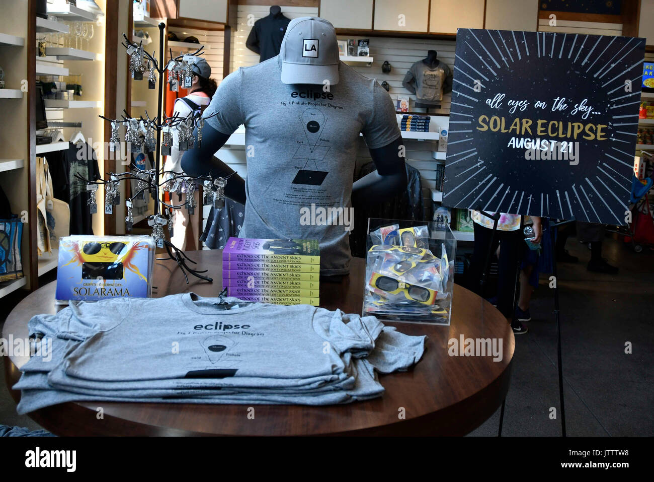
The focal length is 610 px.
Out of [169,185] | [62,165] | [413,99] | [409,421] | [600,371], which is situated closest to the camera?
[409,421]

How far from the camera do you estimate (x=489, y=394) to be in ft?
3.86

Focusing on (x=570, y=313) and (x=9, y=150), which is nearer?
(x=9, y=150)

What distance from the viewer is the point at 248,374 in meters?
1.04

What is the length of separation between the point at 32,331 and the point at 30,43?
10.2ft

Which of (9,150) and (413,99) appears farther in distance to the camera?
(413,99)

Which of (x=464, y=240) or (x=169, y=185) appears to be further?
(x=464, y=240)

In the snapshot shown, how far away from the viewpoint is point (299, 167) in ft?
5.95

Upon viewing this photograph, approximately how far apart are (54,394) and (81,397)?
46 mm

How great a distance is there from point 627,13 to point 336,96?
22.8 ft

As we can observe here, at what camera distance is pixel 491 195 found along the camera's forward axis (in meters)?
2.15

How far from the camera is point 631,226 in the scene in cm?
739

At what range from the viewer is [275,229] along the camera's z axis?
1.84 m

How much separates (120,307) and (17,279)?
9.94 ft

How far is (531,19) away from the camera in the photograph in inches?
271

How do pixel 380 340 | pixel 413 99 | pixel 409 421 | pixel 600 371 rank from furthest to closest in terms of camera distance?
pixel 413 99 > pixel 600 371 > pixel 380 340 > pixel 409 421

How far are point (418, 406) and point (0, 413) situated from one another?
89.4 inches

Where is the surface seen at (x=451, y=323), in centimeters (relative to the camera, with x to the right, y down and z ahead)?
(30, 20, 148)

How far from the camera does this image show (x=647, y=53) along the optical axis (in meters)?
7.75

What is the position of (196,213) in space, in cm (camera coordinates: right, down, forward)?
(-105, -22, 492)

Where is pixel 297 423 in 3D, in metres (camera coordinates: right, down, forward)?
(-0.05, 0.29, 0.99)

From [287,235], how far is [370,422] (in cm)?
90

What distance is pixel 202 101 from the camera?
4.59 m
